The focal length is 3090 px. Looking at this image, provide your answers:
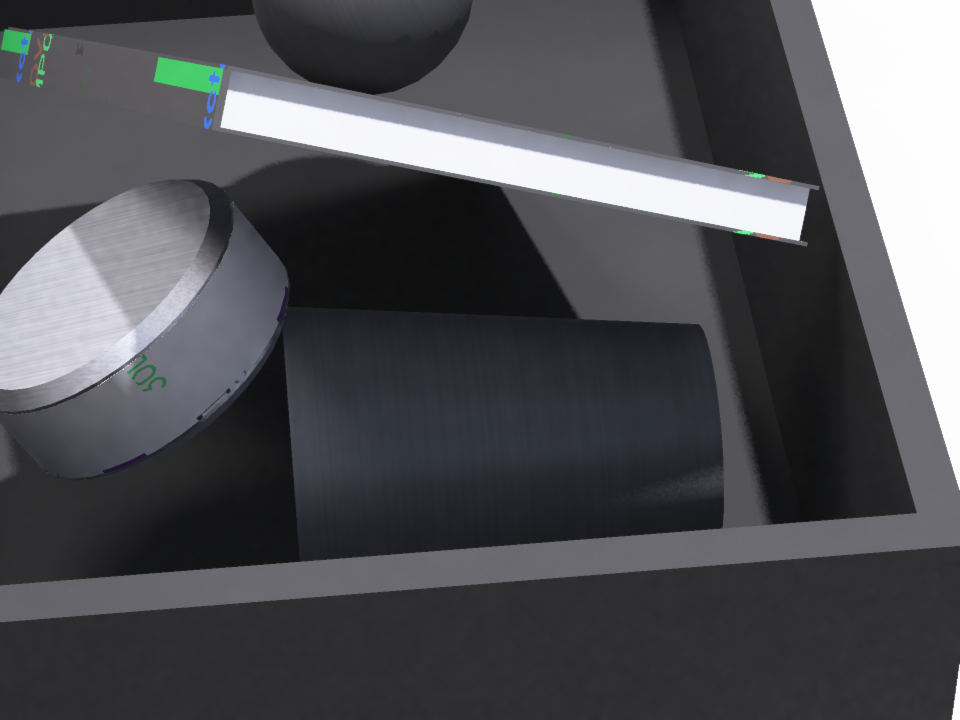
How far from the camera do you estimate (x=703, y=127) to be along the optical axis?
101.6 cm

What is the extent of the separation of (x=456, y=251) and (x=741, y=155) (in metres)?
0.096

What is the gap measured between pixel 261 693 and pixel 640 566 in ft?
0.309

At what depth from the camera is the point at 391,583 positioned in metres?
0.704

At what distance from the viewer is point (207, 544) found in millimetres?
877

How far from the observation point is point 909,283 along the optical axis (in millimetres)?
962

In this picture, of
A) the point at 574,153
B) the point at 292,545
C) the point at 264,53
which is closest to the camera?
the point at 574,153

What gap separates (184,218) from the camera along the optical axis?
81.2 cm

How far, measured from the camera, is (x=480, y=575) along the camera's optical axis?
70.6 centimetres

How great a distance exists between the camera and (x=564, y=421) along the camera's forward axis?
80.7 cm

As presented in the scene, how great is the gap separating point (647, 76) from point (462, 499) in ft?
0.905

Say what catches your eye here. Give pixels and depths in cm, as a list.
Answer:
- cup (496,430): 80.3 cm

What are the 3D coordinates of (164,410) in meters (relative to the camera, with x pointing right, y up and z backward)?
(-0.081, -0.013, -0.791)

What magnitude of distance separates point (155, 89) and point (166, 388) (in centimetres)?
7.7

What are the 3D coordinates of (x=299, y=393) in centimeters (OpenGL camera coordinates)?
(-4.7, -0.9, -79.9)

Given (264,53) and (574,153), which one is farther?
(264,53)

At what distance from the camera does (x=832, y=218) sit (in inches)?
31.44

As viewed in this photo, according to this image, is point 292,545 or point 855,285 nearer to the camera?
point 855,285
